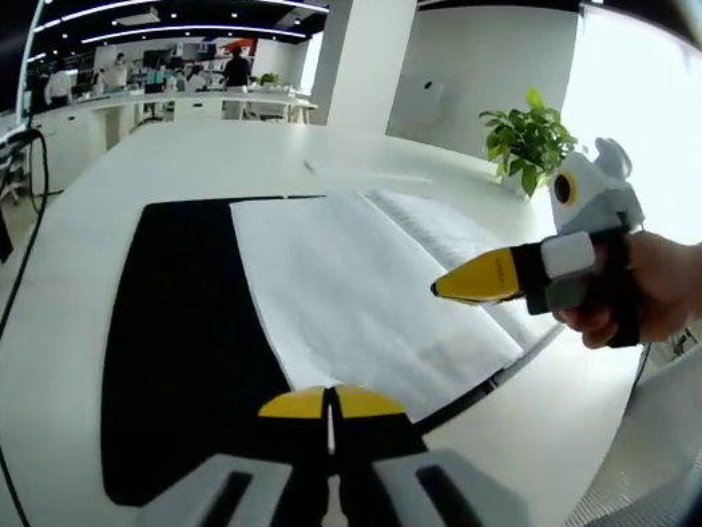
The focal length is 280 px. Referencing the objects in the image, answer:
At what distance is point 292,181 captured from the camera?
0.422 m

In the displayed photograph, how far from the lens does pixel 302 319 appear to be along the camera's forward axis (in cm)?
19.4

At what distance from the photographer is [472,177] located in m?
0.827

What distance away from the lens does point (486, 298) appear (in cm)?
14.6

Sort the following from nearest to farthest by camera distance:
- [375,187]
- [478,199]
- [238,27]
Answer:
[375,187] → [478,199] → [238,27]

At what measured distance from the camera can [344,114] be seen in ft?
8.704

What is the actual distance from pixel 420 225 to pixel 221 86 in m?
4.727

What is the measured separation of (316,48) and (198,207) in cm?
664.1

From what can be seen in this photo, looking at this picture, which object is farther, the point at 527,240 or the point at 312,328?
the point at 527,240

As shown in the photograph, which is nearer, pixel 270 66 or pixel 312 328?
pixel 312 328

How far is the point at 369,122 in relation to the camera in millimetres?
2852

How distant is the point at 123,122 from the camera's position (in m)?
1.973

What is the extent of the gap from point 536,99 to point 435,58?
9.207 feet

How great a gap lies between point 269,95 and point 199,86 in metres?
1.904

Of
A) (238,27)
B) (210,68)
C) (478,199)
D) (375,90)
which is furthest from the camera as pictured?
(238,27)

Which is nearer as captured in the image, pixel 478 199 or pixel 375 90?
pixel 478 199

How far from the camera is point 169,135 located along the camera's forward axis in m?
0.570

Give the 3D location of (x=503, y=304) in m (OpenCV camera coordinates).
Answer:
(0.151, 0.041, 0.248)

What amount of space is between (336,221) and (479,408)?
0.241m

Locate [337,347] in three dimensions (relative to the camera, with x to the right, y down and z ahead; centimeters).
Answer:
(-0.8, 5.5, 18.0)

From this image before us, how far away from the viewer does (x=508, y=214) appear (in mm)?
568

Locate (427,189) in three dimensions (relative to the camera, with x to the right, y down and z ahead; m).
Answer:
(0.158, -0.151, 0.550)

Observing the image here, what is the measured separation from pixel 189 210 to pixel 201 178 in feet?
0.373
